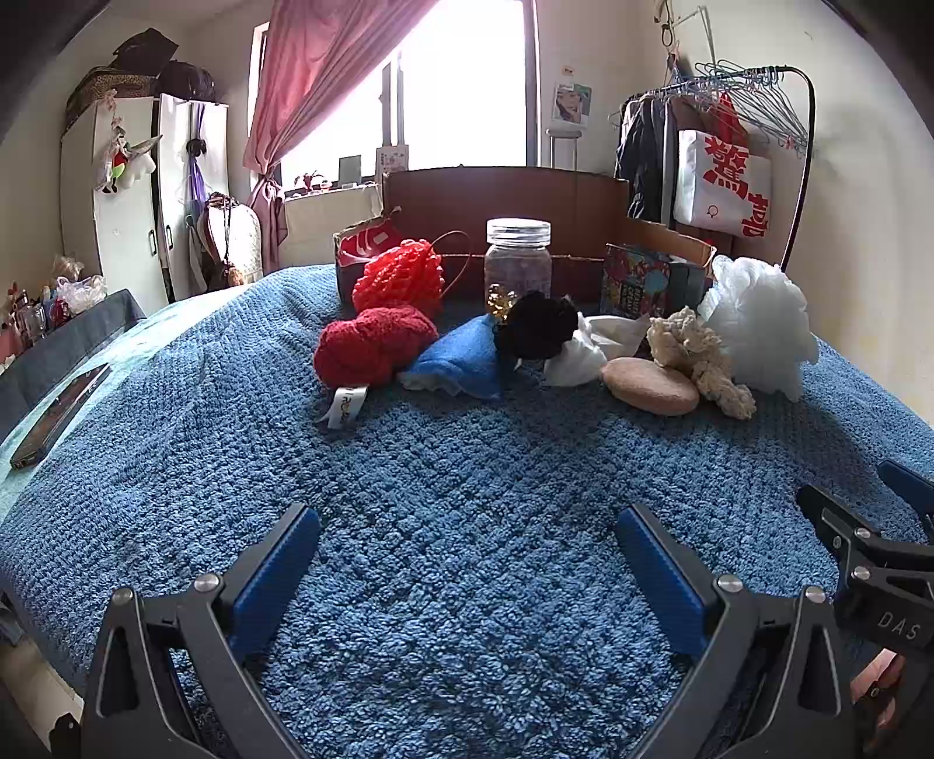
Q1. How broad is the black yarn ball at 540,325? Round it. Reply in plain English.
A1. In reality, the black yarn ball at 540,325 is 3 centimeters wide.

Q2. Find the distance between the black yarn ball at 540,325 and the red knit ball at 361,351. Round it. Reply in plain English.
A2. The 3D distance between the black yarn ball at 540,325 and the red knit ball at 361,351 comes to 8 centimeters.

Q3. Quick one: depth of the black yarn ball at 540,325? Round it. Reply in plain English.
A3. The camera sees the black yarn ball at 540,325 at a depth of 16 centimeters.

